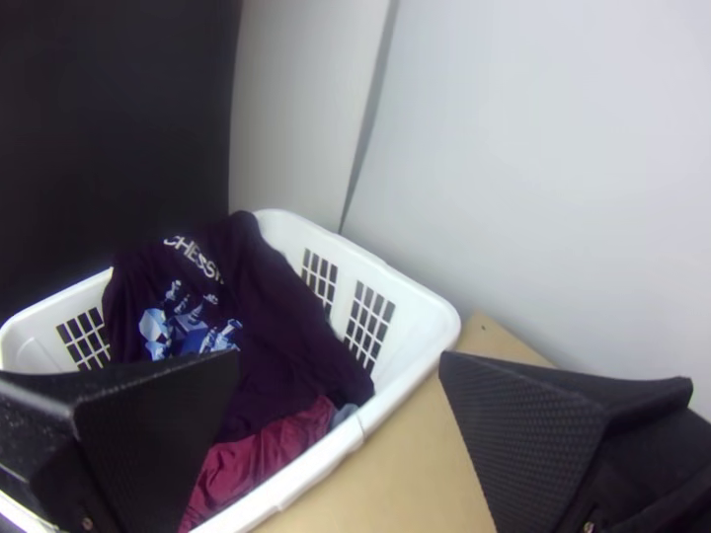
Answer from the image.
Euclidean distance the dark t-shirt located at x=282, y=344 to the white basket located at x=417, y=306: 8.3 inches
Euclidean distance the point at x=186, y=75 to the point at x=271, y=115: 11.9 inches
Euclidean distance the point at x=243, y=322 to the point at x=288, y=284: 3.9 inches
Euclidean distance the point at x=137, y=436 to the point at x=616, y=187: 21.7 inches
